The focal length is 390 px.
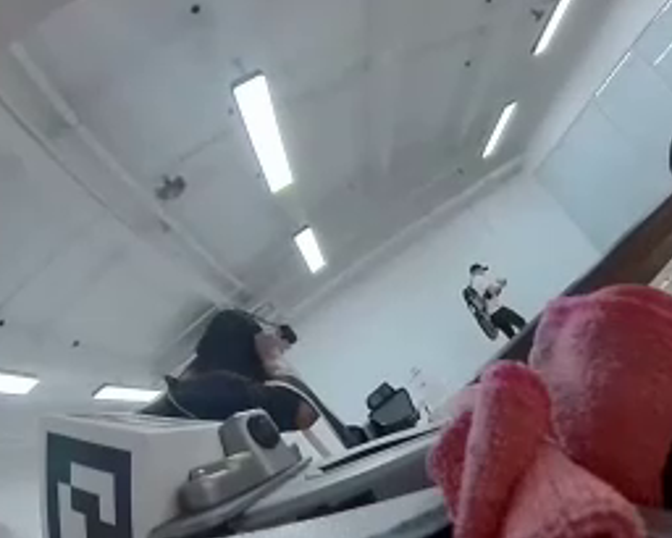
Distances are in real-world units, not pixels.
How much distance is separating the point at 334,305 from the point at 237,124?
107.33 inches

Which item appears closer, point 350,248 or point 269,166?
point 269,166

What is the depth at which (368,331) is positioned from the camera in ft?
17.457

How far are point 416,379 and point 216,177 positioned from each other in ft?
10.558

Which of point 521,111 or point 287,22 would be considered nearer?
point 287,22

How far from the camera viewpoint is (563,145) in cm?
510.9

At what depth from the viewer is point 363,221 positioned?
591.4cm

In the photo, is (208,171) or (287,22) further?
(208,171)

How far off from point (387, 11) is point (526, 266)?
3664 mm

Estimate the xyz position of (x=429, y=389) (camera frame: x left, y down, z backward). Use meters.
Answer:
(-1.098, 1.532, -4.841)

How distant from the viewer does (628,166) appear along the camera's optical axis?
13.686 feet

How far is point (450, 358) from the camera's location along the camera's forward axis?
16.157 ft

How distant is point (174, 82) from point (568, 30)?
4.494m

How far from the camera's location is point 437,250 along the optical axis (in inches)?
216.75

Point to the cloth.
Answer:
(560, 478)

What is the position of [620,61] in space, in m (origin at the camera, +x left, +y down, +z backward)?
(-3.152, -2.669, -3.647)

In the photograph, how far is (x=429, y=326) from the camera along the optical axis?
5154mm

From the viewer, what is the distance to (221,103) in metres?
3.338
